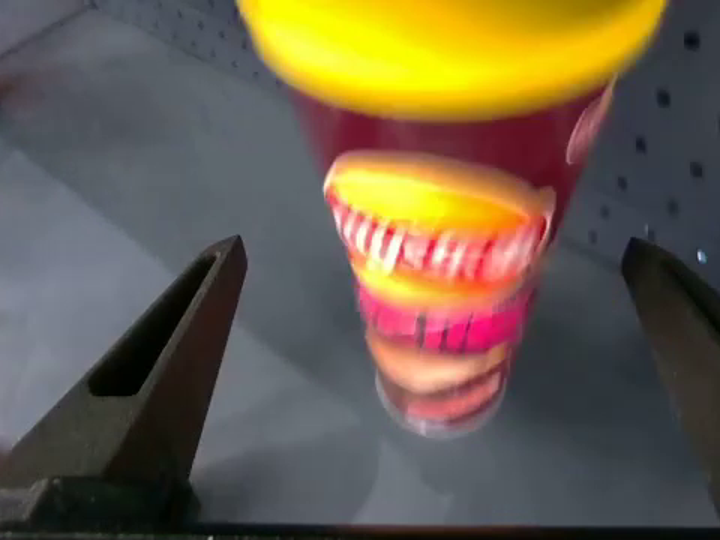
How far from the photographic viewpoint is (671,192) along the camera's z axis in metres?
0.222

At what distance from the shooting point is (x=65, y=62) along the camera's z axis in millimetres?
444

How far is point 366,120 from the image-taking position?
80 millimetres

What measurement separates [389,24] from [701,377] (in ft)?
0.268

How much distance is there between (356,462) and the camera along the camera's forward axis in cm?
23.5

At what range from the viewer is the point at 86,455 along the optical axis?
0.068 metres

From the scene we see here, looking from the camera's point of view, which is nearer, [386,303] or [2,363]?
[386,303]

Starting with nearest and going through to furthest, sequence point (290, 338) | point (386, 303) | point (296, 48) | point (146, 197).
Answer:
point (296, 48) < point (386, 303) < point (290, 338) < point (146, 197)

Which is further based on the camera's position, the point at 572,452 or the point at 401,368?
the point at 572,452

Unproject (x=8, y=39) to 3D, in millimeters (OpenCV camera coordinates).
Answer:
(-315, -207, 467)

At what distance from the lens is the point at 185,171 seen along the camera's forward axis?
1.165ft

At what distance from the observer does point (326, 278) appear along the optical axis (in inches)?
11.55

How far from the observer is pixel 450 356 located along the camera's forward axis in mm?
144

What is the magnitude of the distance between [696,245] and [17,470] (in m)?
0.271

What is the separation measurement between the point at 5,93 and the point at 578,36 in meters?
0.495

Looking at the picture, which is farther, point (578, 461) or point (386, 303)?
point (578, 461)

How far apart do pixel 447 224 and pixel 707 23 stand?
152 millimetres

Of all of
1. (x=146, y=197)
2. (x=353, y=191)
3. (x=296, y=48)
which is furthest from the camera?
(x=146, y=197)

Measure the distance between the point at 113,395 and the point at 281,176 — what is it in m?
0.276

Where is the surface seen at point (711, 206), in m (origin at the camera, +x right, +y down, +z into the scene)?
(0.160, -0.029, 0.214)

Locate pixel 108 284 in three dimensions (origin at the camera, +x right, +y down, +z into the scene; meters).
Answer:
(-0.152, 0.009, 0.310)

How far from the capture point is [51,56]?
0.450 meters

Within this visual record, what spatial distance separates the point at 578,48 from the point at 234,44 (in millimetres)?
360
